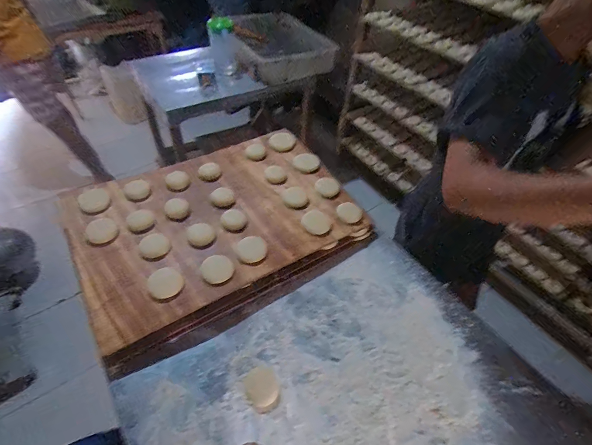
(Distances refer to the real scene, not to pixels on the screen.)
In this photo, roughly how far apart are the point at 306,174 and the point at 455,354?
53.1 cm

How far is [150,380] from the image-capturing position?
1.794ft

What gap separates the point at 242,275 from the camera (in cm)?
64.0

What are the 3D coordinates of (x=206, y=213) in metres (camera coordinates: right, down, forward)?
(-0.207, -0.020, 0.742)

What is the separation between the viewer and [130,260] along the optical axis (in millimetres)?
666

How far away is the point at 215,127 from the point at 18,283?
137.8 cm

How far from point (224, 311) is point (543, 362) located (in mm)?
655

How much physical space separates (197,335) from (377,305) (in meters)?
0.362

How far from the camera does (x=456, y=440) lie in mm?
499

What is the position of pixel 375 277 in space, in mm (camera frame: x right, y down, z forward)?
(174, 120, 695)

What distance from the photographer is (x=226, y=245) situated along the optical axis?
680 millimetres

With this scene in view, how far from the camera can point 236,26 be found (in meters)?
1.630

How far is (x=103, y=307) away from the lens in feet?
1.972

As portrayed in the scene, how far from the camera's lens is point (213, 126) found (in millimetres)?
1876

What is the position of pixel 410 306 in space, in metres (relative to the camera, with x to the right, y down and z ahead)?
(0.236, 0.173, 0.655)

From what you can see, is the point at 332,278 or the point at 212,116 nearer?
the point at 332,278

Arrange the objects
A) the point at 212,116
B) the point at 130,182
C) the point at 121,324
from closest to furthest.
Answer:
the point at 121,324
the point at 130,182
the point at 212,116

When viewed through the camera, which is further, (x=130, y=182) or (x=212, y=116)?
(x=212, y=116)

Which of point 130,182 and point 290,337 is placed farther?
point 130,182

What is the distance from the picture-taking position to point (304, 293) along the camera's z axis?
2.160 ft

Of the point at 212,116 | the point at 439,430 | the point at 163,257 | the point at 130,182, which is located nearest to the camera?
the point at 439,430

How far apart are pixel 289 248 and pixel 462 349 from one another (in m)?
0.384

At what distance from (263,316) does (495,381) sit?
43.3cm
